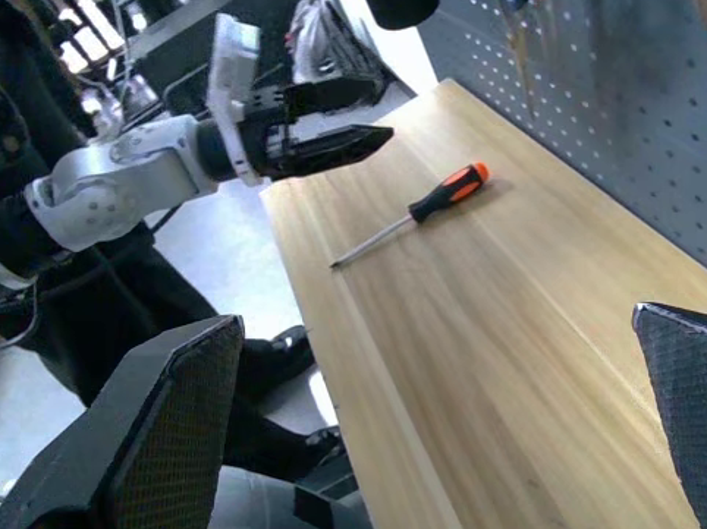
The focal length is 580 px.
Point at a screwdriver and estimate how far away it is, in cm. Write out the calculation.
Pixel: (470, 178)
Opposite edges: (336, 259), (487, 169)
Apparent span = √((487 - 336)² + (259 - 169)²) = 176 px
Actual span ≈ 17.7 cm
Depth = focal length · actual span / apparent span = 580 · 17.7 / 176 = 58.3 cm
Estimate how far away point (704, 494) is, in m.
0.083
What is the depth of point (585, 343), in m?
0.414
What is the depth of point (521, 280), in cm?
47.9
